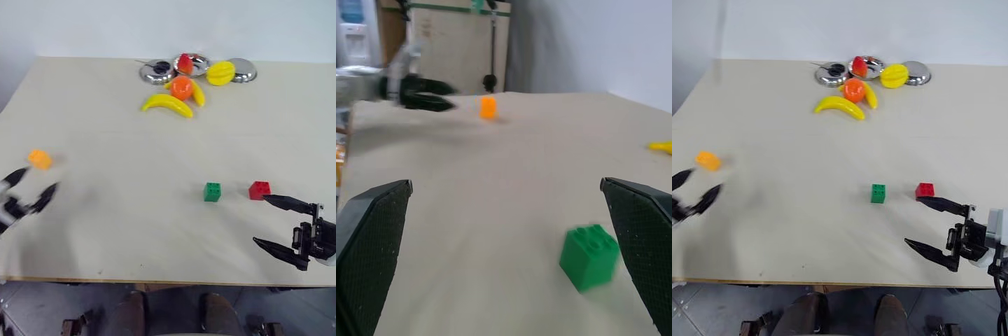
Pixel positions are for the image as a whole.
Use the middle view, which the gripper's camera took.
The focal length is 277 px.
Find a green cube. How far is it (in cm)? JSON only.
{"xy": [589, 255], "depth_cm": 20.0}
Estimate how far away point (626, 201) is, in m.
0.087
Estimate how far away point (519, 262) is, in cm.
24.5
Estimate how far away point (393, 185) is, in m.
0.093
